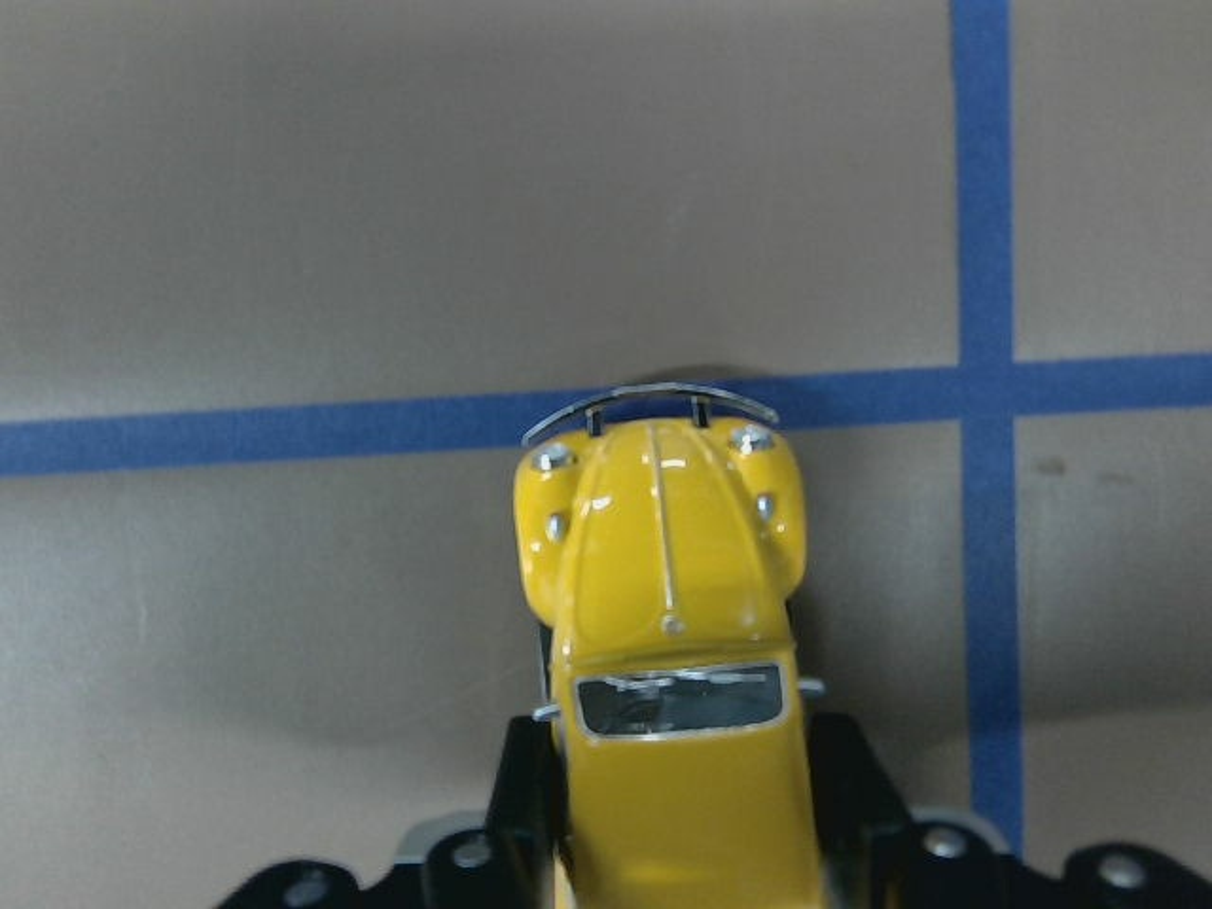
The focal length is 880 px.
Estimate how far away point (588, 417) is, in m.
0.16
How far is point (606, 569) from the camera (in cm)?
13.5
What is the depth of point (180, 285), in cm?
16.0
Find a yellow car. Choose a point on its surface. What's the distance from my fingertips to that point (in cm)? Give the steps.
Where the fingertips would meet: pixel (678, 772), depth ≈ 16.0 cm
Yellow car: pixel (663, 529), depth ≈ 13.6 cm
Ahead = object depth − fingertip depth = 13.6 − 16.0 = -2.4 cm
Right of the fingertips ≈ -0.4 cm
Down from the fingertips ≈ -4.7 cm
Straight-line distance = √(ahead² + right² + down²) = √((-2.4)² + (-0.4)² + (-4.7)²) = 5.3 cm
